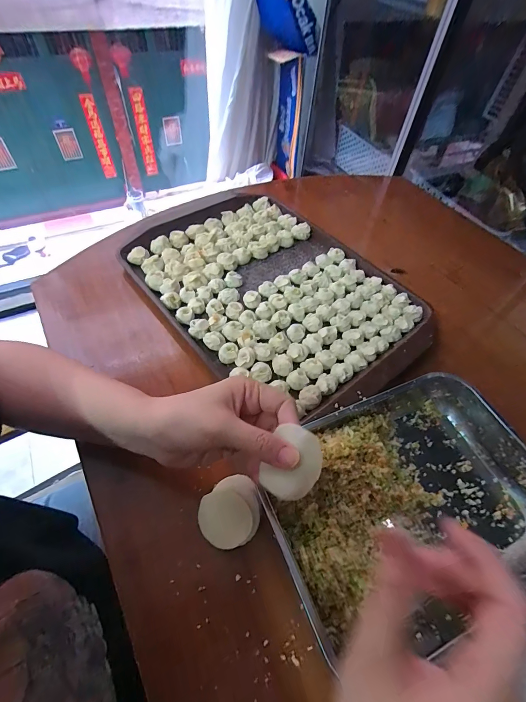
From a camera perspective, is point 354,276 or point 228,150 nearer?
point 354,276

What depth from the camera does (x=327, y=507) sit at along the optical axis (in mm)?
291

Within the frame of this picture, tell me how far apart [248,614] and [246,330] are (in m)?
0.276

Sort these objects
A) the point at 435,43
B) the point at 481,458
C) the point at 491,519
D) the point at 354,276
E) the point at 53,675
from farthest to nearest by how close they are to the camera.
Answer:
the point at 435,43
the point at 354,276
the point at 481,458
the point at 491,519
the point at 53,675

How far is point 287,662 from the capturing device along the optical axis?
9.60 inches

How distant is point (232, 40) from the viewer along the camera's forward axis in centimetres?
103.6

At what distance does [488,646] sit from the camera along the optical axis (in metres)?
0.147

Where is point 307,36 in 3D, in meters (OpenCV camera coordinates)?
(0.141, -0.989, 1.018)

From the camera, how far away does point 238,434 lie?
0.755 feet

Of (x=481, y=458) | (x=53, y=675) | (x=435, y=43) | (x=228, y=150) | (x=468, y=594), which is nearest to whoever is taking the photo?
(x=468, y=594)

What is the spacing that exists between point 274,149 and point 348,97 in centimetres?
32.3

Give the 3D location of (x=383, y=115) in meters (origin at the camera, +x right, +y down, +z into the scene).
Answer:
(0.375, -0.731, 1.003)

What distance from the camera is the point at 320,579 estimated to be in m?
0.254

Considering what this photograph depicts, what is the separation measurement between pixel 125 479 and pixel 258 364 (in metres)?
0.180

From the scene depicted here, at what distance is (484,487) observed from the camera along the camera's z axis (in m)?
0.324

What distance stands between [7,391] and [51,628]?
0.635 ft

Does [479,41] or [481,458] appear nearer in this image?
[481,458]

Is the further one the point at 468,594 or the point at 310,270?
the point at 310,270

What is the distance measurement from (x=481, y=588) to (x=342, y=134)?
134.2 cm

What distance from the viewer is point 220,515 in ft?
0.929

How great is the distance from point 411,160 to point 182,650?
1.138 metres

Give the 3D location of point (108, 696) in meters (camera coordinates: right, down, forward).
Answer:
(-0.136, 0.304, 0.284)

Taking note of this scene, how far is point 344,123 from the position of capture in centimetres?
112.5
